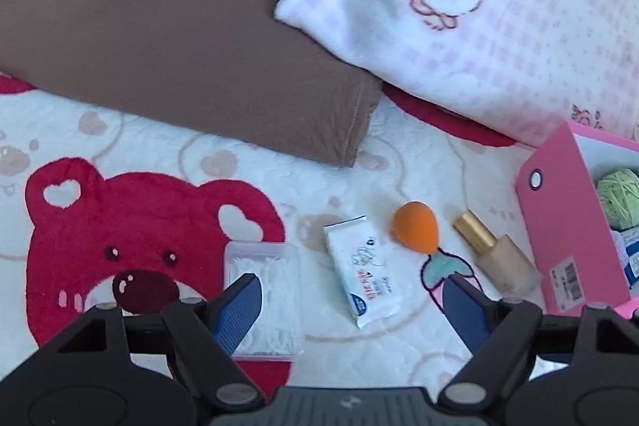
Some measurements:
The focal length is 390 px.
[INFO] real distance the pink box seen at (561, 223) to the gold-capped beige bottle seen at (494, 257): 8.3 cm
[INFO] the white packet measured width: 4.4 cm
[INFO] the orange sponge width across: 4.4 cm
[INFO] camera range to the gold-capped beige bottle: 35.6 cm
